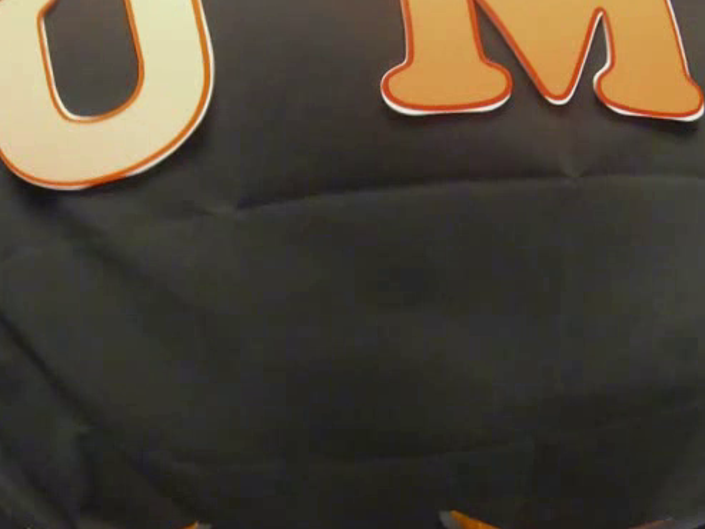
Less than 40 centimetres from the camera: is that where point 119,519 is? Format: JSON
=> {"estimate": false}
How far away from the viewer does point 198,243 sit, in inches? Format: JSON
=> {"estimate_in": 17.7}
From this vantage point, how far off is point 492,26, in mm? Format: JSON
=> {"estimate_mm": 373}
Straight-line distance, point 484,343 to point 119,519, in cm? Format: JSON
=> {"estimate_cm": 69.6}
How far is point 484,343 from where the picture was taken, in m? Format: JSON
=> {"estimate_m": 0.498}
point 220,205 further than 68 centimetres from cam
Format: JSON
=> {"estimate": false}
